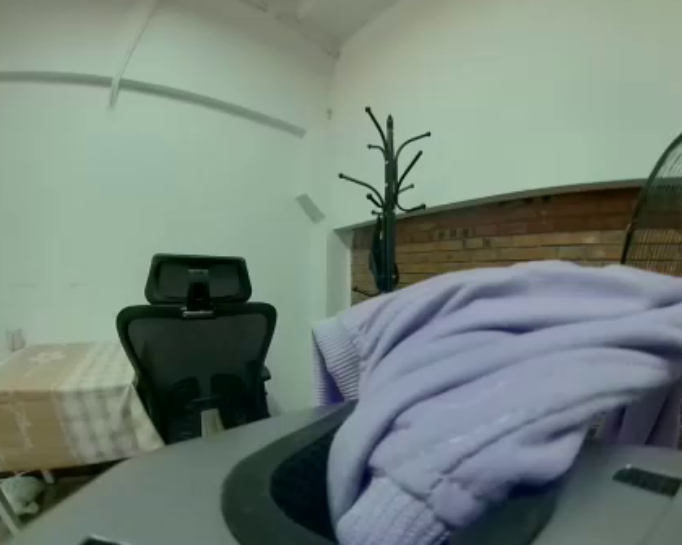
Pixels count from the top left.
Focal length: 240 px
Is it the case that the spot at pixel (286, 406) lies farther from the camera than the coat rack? yep
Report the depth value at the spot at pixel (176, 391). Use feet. approx. 2.4 ft
